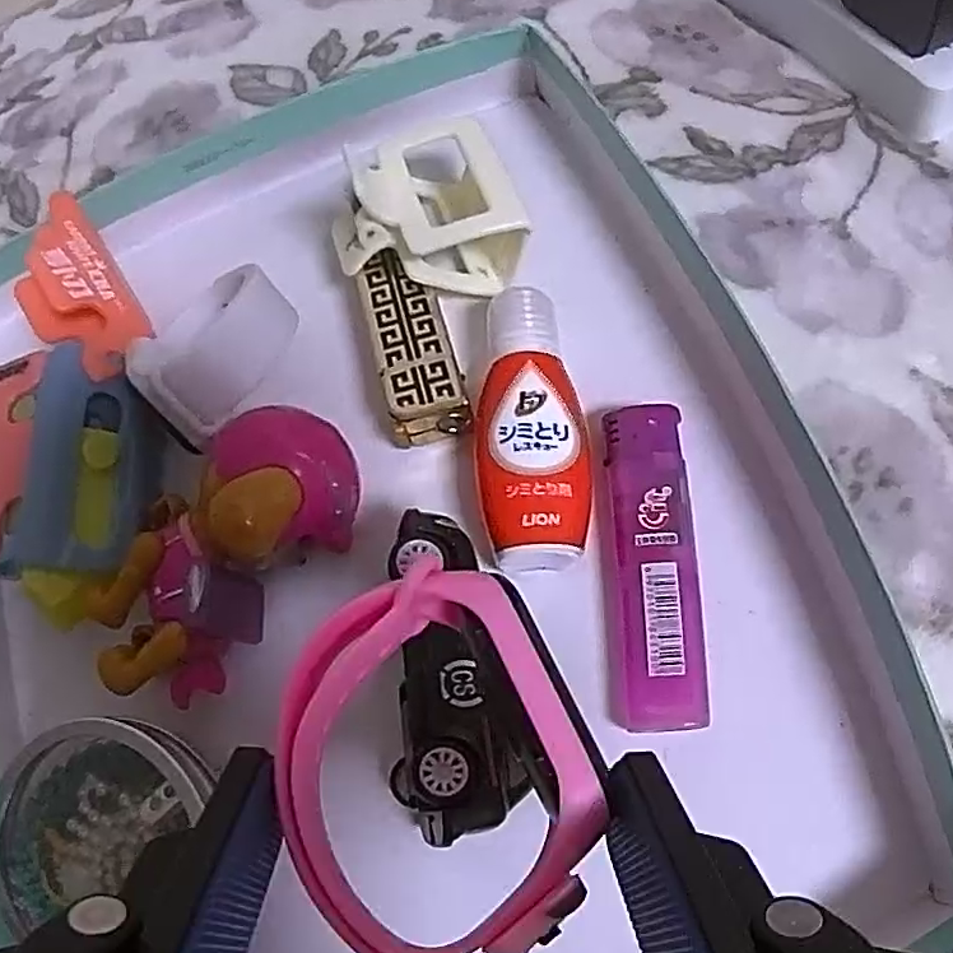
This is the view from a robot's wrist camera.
Where would you grab the purple lighter, its right or left side, to pull it in toward the middle of the image? left
What sign is the purple lighter's horizontal offset from centre if leftward counts as positive, negative or positive? negative
If you crop this photo a little at a time from the top edge, which of the black toy car or the purple lighter gets cut off first? the purple lighter
